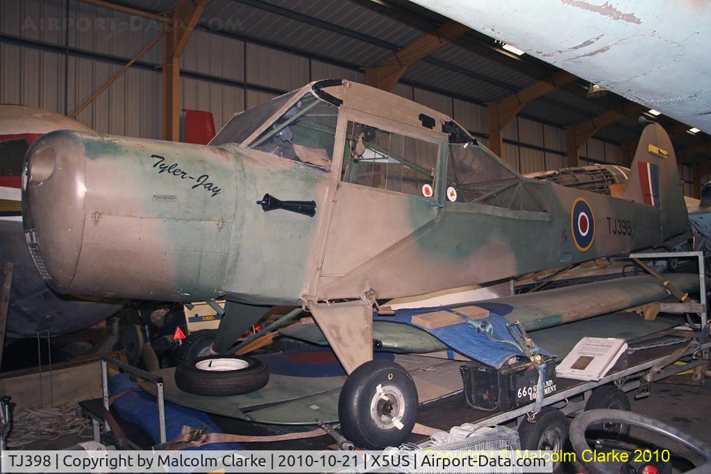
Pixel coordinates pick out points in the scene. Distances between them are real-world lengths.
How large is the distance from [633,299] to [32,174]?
20.7 feet

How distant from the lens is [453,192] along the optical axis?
4.82m

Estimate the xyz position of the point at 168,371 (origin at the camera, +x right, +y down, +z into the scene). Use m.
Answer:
(-1.78, 1.28, 5.06)

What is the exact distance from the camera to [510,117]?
23.5m

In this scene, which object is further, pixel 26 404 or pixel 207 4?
pixel 207 4

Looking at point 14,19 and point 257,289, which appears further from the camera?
point 14,19

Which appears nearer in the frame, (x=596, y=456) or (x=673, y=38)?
(x=673, y=38)

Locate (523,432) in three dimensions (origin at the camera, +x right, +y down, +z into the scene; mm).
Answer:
(1258, 1469, 4000)

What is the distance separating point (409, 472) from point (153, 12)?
1493 centimetres

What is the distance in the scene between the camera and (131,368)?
147 inches

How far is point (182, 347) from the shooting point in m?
5.46

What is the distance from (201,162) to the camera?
11.2ft

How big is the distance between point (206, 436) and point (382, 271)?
5.79 ft

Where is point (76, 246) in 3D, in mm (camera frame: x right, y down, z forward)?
(-1578, 51, 3018)

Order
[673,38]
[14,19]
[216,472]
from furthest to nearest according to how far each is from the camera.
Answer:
[14,19] > [216,472] > [673,38]

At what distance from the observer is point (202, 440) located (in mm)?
3219

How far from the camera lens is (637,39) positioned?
1.62 metres

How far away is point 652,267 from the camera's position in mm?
8406

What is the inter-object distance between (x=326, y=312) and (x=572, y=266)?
18.4 ft

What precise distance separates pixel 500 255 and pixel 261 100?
13.6 metres

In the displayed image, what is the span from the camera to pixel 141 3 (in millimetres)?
13992

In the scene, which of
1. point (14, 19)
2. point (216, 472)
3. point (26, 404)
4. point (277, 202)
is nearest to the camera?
point (216, 472)

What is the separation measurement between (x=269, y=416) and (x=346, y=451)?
0.83 meters
